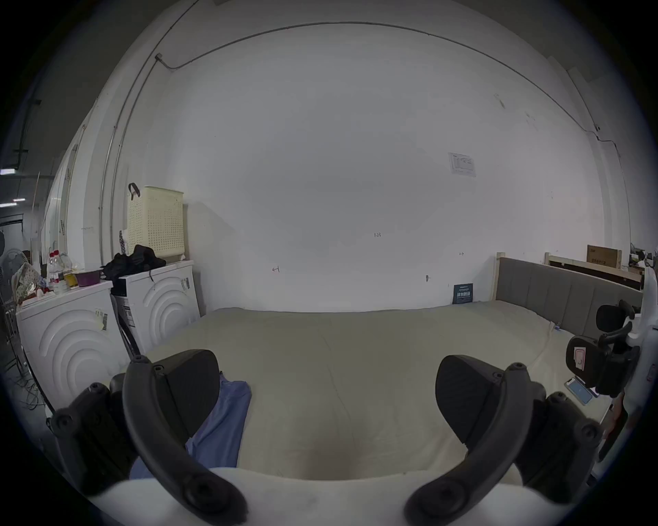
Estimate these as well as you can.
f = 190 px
Question: How much farther away does the point at (316,137) sit than the point at (258,350)?
Answer: approximately 0.366 m

Question: Okay, the point at (387,315) versus the point at (349,417): which one's closer to the camera?
Answer: the point at (349,417)

Question: Given the point at (169,318) and the point at (448,276), return the one farther from the camera.
Answer: the point at (448,276)

Question: how far away is the point at (263,339) from the camera in this shot
Answer: approximately 0.830 m

Question: Now find how far the point at (316,137) is from the point at (263,339).
Answer: approximately 1.229 m

